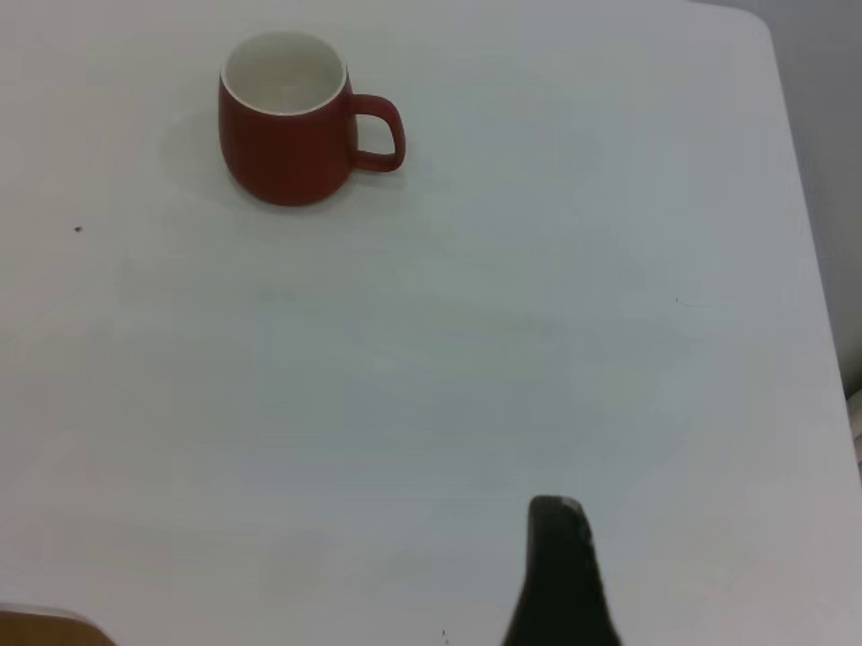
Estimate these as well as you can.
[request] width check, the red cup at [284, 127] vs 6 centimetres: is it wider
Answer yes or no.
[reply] Yes.
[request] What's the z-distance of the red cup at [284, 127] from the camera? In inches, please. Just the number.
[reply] 20.3
